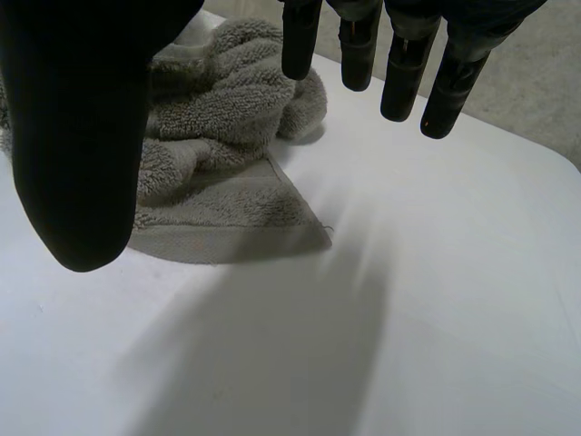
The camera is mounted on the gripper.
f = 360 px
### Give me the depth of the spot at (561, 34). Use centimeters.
The depth is 54.2 cm.

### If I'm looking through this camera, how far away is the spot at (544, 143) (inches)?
24.5 in.

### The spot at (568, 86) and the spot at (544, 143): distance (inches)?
Estimated: 3.8 in.

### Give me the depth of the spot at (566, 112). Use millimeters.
It's roughly 589 mm from the lens.

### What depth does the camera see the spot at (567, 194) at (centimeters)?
Its depth is about 48.7 cm.

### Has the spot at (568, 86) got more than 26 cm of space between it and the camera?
yes

